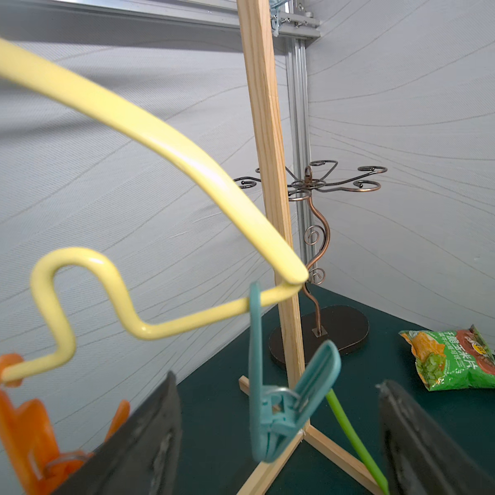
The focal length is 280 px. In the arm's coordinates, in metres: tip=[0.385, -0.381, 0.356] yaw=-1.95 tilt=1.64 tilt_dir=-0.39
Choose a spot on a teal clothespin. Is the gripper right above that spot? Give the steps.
Teal clothespin: pixel (262, 420)
Where the gripper would land: (285, 426)
Error right in the image ≈ -0.008 m
Error up in the image ≈ 0.001 m
Image right, in the arm's axes = (cos(yaw), sin(yaw)) = (cos(-1.95), sin(-1.95)) = (-0.370, -0.929)
Image up, in the arm's axes = (-sin(yaw), cos(yaw)) = (0.929, -0.370)
Move = error right * image right + error up * image up = -0.008 * (-0.370, -0.929) + 0.001 * (0.929, -0.370) = (0.004, 0.007) m
Target = tip + move = (0.385, -0.381) + (0.004, 0.007) = (0.389, -0.374) m
Length of the move = sqrt(0.004^2 + 0.007^2) = 0.008 m
Lined up (within 0.02 m)? 0.008 < 0.02, so yes
